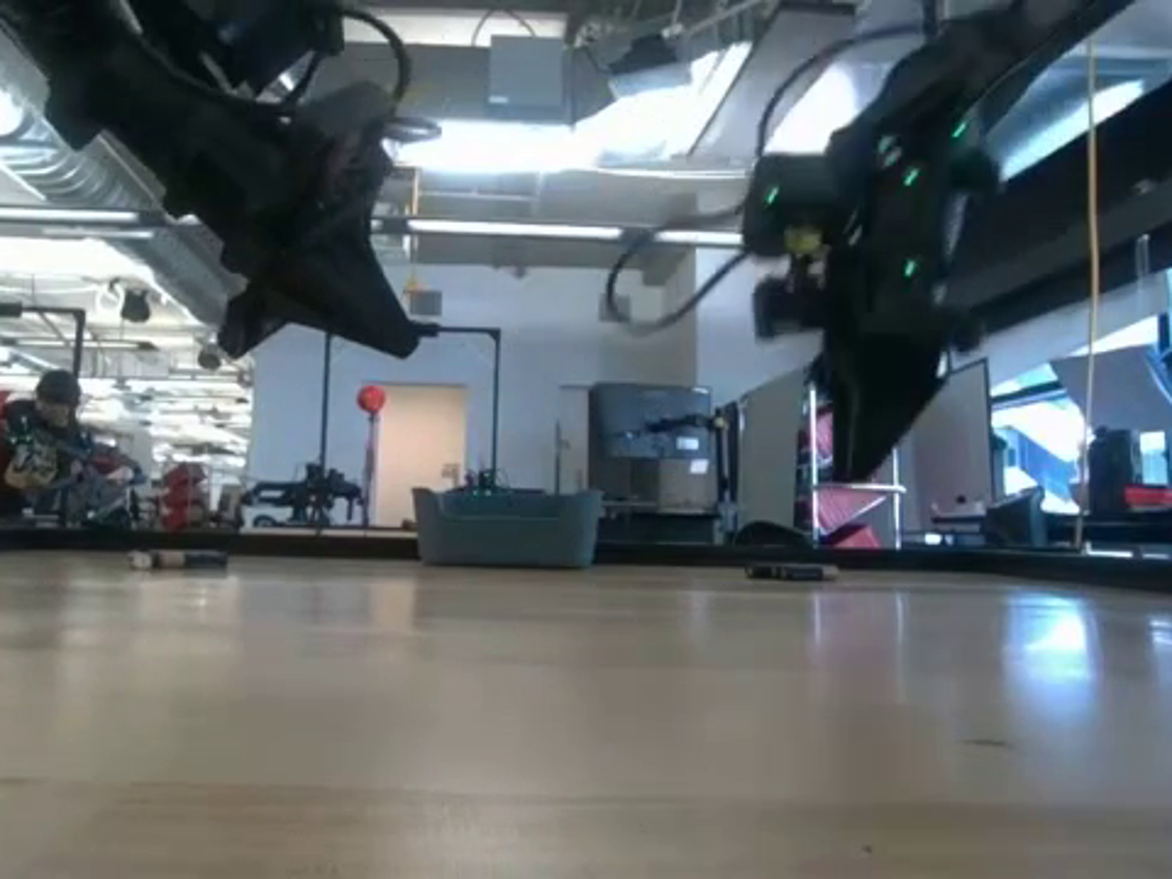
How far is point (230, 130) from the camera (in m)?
0.39
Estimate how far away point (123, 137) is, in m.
0.40
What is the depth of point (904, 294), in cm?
42.5
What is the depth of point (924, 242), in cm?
48.9
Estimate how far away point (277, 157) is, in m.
0.35
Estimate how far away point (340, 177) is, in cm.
40.4
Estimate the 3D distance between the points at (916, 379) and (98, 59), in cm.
47.5
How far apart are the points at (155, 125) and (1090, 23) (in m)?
0.54
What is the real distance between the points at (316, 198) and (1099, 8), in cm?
47.1
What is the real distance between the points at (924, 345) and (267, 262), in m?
0.37
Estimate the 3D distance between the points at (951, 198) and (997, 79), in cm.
7.1
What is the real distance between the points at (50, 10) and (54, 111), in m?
0.05
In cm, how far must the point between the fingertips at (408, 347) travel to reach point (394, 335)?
1.3
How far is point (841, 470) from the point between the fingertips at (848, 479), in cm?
2.0
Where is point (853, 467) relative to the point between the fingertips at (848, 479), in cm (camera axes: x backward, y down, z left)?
2.2, -0.9, 0.7
